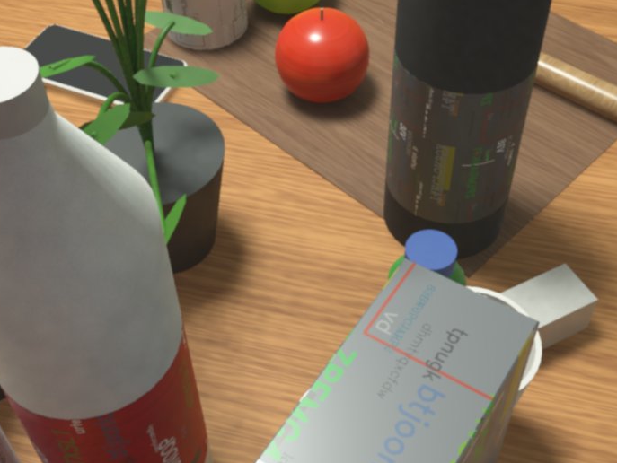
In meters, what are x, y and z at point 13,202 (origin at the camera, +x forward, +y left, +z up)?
(0.314, 0.104, 0.010)

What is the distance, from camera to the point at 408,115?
0.556m

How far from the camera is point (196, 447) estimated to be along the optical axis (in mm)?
476

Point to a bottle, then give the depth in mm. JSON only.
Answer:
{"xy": [69, 287], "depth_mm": 330}

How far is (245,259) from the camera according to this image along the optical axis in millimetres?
643

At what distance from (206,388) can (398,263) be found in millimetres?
149

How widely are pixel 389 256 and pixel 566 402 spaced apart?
0.158 metres

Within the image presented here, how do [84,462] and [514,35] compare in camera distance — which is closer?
[84,462]

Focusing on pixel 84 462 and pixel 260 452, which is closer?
pixel 84 462

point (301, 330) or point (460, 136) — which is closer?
point (460, 136)

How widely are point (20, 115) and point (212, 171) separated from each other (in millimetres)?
282

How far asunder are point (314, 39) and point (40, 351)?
414mm

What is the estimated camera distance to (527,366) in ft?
1.628

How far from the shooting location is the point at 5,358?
0.359 m

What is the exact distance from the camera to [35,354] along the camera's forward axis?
0.350 metres

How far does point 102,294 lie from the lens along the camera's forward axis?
0.336 m

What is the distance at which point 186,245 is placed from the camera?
0.610 metres

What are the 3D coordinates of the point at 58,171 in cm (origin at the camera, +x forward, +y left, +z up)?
(31.7, 8.9, 2.1)
